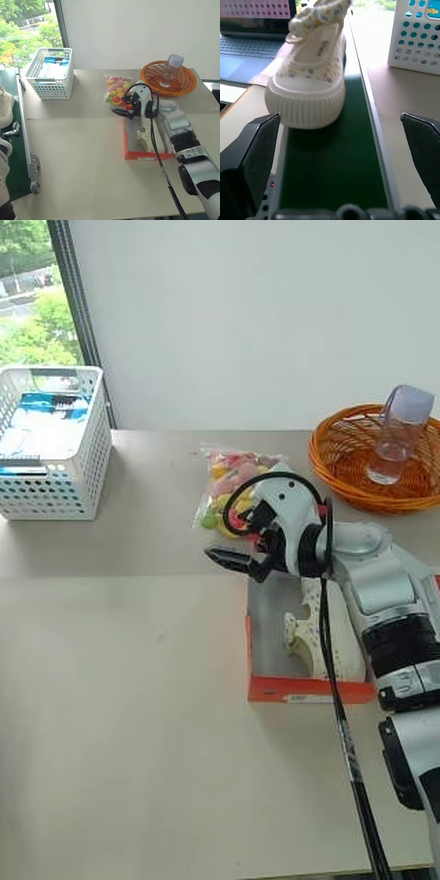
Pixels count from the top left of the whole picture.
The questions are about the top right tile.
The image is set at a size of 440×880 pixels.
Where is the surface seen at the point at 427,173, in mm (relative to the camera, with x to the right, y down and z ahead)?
(42, 27, 78)

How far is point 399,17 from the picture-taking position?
25.7 cm

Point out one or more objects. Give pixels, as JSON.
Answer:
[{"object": "green conveyor belt", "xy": [331, 170]}]

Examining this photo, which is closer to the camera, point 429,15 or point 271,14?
point 429,15

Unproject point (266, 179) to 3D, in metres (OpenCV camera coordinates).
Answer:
(-0.028, 0.031, 0.080)

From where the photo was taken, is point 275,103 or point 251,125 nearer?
point 251,125

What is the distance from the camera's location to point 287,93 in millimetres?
147

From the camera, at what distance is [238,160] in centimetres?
5.9

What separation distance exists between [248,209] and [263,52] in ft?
1.616

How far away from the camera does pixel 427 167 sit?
7.8cm

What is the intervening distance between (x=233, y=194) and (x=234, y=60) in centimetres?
48.9

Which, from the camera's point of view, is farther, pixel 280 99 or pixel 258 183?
pixel 280 99

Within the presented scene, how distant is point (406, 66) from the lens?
306 mm

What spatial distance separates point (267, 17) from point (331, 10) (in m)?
0.447

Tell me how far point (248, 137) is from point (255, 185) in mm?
18

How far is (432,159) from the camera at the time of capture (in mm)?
74

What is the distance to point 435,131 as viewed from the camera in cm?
7.4

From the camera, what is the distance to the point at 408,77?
29.8 centimetres
